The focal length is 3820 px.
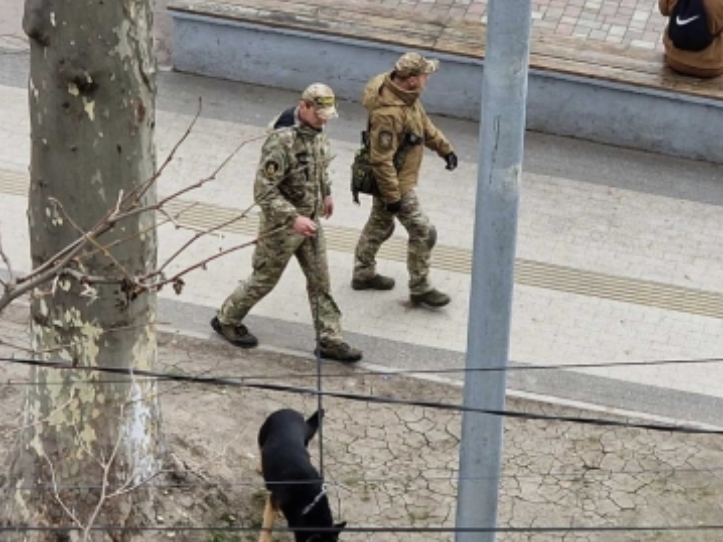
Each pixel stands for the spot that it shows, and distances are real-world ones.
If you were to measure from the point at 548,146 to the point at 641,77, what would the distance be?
2.93 ft

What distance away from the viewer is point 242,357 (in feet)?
70.0

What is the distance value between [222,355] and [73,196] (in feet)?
16.1

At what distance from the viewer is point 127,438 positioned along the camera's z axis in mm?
18362

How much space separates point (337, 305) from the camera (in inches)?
855

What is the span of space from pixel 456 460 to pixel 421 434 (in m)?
0.43

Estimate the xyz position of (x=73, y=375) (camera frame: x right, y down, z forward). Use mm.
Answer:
(-1342, 488, 17800)

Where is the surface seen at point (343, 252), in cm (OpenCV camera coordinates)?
(-11, -11, 2313)

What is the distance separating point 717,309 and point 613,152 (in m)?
3.18

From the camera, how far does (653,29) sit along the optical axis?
2786 cm

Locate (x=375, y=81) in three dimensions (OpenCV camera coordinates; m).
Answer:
(0.08, -1.03, 20.73)

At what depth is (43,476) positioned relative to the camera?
1807 cm

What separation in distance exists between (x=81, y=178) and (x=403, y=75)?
424 centimetres

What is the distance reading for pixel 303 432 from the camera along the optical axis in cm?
1812

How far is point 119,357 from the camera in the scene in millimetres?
17641

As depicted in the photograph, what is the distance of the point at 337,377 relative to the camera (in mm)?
20882

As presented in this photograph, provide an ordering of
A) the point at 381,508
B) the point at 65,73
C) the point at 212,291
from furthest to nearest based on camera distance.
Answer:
the point at 212,291 → the point at 381,508 → the point at 65,73

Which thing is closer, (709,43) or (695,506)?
(695,506)

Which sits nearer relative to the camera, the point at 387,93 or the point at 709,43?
the point at 387,93

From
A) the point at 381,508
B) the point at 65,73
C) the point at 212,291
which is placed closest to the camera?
the point at 65,73

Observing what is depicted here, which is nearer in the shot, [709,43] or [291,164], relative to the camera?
[291,164]

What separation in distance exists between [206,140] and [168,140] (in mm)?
253

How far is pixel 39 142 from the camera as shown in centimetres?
1645
